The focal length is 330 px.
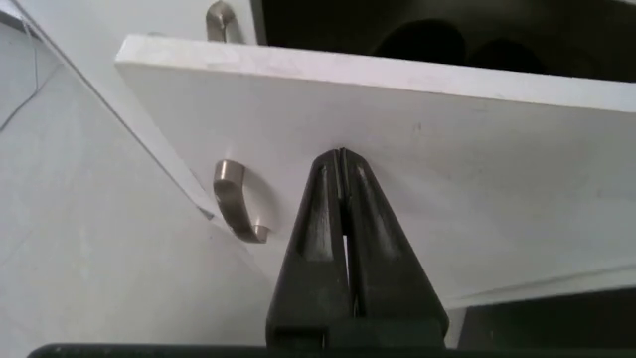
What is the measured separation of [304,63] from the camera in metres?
0.113

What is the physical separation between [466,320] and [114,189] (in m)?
1.050

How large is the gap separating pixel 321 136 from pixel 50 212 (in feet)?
3.795

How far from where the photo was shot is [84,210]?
971 millimetres

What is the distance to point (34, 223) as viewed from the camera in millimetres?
959

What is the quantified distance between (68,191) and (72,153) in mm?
131

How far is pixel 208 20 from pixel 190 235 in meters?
0.837

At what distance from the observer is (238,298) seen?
883 millimetres

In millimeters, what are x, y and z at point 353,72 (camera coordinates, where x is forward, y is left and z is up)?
(113, -13, 36)

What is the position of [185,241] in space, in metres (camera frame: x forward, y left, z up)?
(0.938, 0.373, -0.185)

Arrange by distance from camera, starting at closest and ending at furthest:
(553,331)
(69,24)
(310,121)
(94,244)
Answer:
(310,121) → (69,24) → (553,331) → (94,244)

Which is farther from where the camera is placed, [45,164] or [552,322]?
[45,164]

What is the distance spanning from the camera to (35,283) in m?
0.897

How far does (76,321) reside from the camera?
0.859m

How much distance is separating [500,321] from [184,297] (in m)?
0.764

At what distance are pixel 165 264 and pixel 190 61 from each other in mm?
926

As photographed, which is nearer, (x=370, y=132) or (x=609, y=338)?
(x=370, y=132)

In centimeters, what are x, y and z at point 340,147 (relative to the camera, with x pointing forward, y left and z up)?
(13.8, -1.0, 1.2)

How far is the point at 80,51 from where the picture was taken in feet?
1.134

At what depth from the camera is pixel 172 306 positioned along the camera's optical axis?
34.33 inches

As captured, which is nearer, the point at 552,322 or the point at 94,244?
the point at 552,322

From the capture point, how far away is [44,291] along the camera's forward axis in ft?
2.914

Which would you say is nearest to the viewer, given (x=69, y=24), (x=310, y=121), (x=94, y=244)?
(x=310, y=121)
